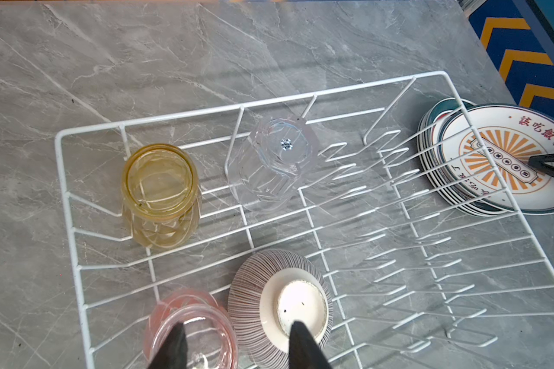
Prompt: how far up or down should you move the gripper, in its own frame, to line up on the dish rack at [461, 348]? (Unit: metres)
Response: The gripper should go 0.271 metres down.

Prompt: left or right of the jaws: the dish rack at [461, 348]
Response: For the dish rack at [461, 348], it's right.

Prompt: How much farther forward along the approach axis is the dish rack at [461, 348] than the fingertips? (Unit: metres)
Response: About 0.177 metres, forward only.

